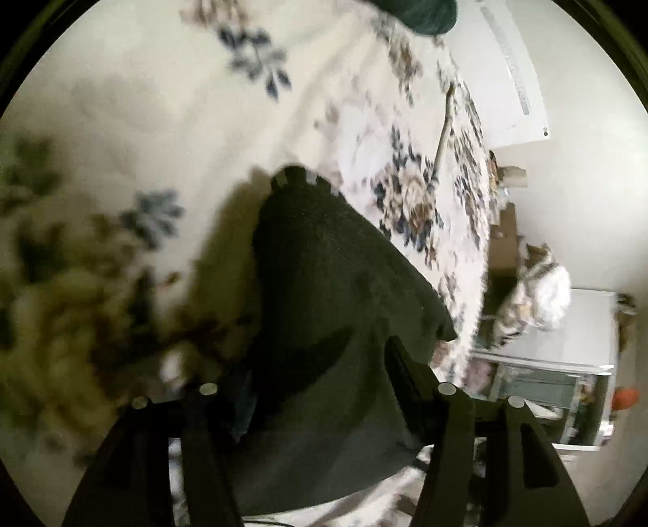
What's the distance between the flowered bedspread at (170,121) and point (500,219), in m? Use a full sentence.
The segment joining the flowered bedspread at (170,121) and point (500,219) has a length of 1.964 meters.
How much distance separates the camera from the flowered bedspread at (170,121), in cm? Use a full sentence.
The depth of the flowered bedspread at (170,121) is 9.5 centimeters.
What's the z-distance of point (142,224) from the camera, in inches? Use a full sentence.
Looking through the camera, point (142,224) is about 3.8 inches away.
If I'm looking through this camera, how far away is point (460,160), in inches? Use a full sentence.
Measured from the camera, point (460,160) is 19.5 inches away.
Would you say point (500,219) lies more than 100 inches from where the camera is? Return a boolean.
False
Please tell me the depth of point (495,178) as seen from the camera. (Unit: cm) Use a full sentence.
Point (495,178) lies at roughly 122.1 centimeters from the camera.
